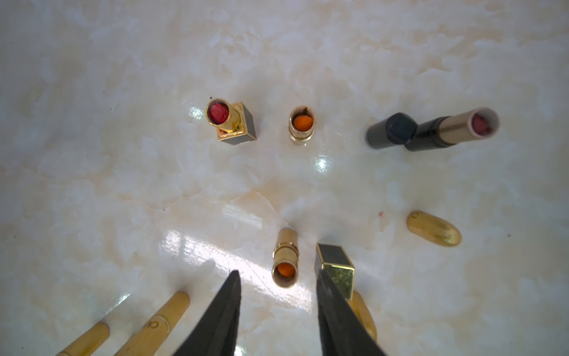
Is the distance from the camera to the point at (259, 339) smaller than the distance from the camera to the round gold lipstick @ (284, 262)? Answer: Nope.
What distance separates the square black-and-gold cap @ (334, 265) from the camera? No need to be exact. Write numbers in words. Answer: One hundred forty millimetres.
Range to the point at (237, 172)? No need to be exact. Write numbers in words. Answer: One hundred eighty-one millimetres.
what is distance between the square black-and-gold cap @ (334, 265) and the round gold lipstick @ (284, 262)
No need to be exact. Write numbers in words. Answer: Forty millimetres.
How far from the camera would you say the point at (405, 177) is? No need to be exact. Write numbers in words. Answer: One hundred seventy millimetres.
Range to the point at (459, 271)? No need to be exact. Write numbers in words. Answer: One hundred sixty-eight millimetres.
